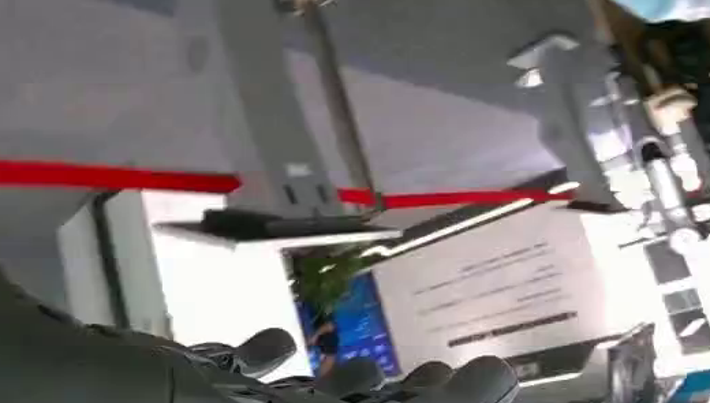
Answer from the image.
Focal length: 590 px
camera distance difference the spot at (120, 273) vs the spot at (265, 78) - 214 cm
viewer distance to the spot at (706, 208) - 170 cm
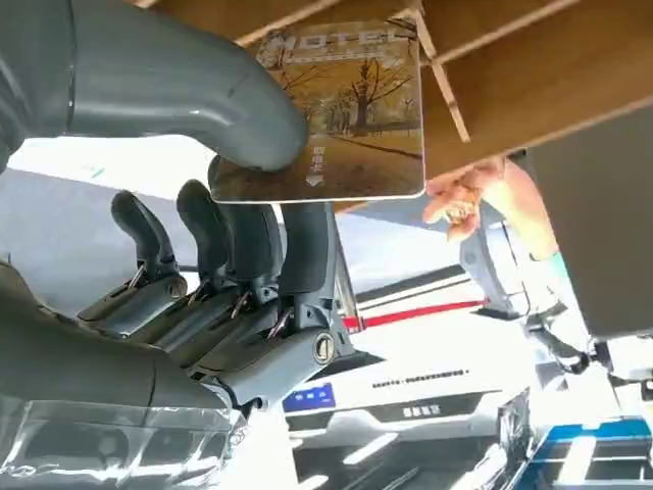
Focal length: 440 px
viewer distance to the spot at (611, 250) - 28 cm
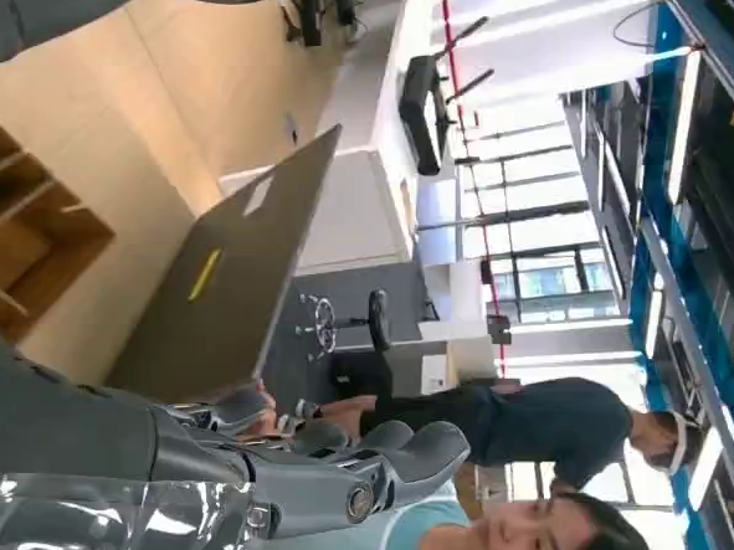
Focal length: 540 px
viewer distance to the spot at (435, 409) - 242 cm
